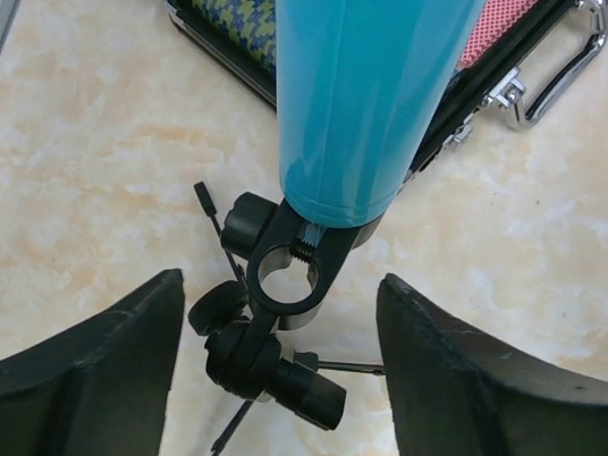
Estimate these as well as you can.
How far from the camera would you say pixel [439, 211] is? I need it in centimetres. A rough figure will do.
33 centimetres.

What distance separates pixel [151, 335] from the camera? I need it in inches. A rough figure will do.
5 inches.

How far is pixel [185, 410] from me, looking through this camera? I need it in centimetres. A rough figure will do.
29 centimetres.

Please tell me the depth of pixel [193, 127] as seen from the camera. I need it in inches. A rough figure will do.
13 inches.

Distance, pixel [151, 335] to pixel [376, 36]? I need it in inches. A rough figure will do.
3 inches.

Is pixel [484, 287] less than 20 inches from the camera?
Yep.

